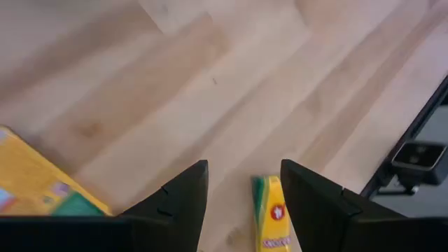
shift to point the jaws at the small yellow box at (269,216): right 1.2 inches / down 3.6 inches
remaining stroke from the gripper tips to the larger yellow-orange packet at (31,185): 1.4 inches
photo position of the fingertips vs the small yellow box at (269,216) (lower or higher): higher
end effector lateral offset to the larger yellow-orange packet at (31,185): left 5.8 inches
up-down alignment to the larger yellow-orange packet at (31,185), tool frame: down 1.4 inches
